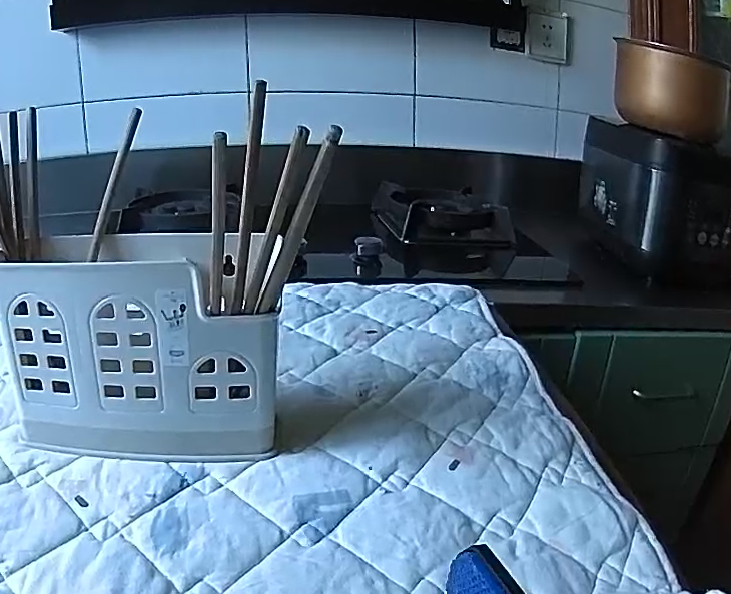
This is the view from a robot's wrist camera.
Looking at this photo, what's the depth of the spot at pixel (437, 357)? No need to be exact.
58 cm
distance from camera to the spot at pixel (335, 208)? No need to be exact.
119 cm
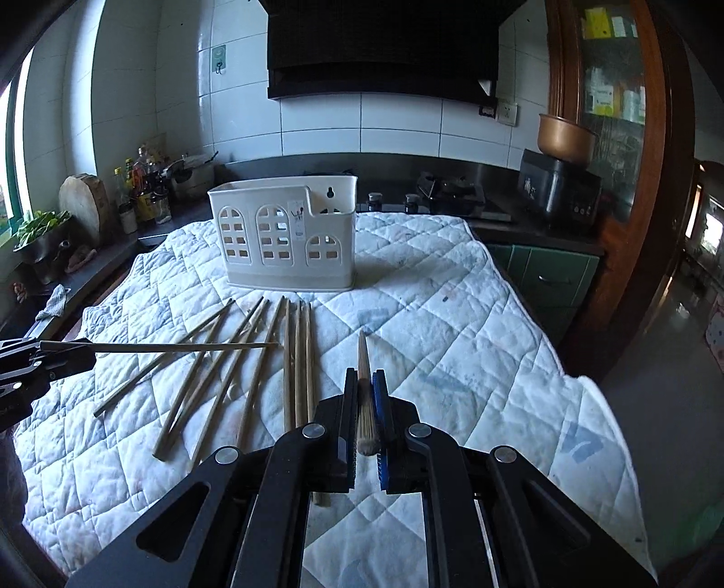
Looking at this photo, what's the depth of the spot at pixel (434, 148)? No need to be exact.
100 cm
distance from camera to the spot at pixel (481, 315)? No need to be exact.
33 cm
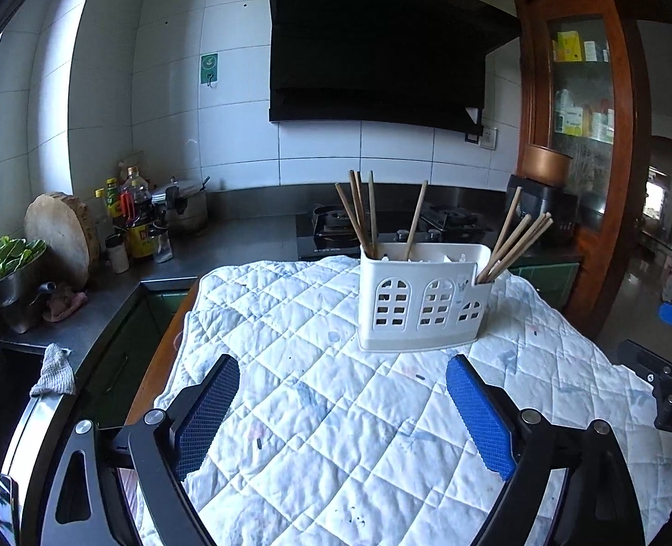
Looking at this photo, what's the depth of the spot at pixel (379, 44)? No need to be exact.
80 cm
distance from camera to the spot at pixel (562, 356)? No need to be exact.
35 cm
